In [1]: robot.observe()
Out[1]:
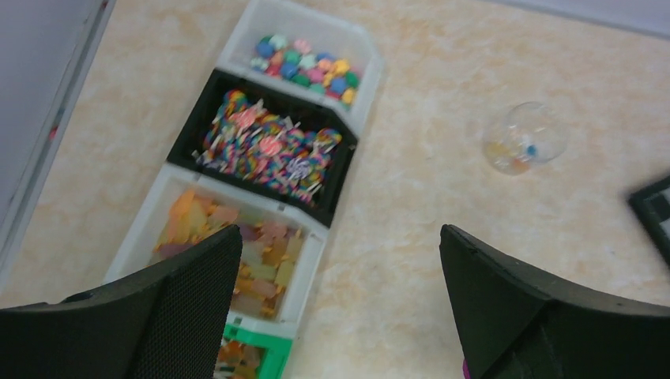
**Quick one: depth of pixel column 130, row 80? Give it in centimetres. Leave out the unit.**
43.5

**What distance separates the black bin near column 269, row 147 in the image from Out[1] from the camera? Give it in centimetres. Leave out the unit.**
39.5

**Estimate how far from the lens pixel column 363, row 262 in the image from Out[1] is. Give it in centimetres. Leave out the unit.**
41.4

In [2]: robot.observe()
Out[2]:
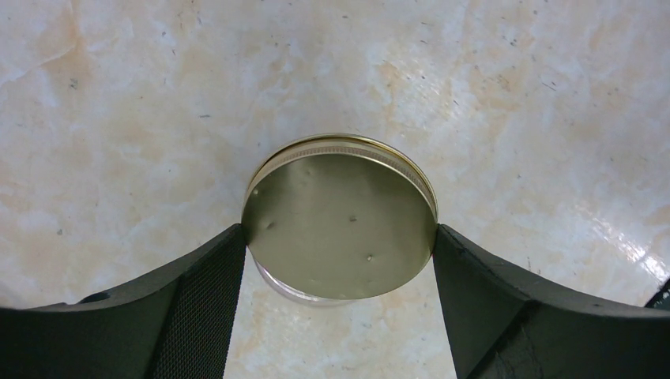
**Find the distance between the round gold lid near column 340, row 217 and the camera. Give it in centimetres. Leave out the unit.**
13.3

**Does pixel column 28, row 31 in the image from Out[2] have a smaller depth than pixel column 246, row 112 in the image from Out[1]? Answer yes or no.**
Yes.

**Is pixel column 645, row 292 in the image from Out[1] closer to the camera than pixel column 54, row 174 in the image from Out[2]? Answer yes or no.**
No.

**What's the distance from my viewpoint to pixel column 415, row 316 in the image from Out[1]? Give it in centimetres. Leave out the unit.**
40.5

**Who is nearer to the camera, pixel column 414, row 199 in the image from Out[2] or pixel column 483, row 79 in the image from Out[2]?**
pixel column 414, row 199 in the image from Out[2]

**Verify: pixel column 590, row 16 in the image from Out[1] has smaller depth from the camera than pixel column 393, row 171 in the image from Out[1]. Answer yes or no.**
No.

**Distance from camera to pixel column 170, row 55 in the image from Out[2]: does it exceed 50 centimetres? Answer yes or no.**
No.

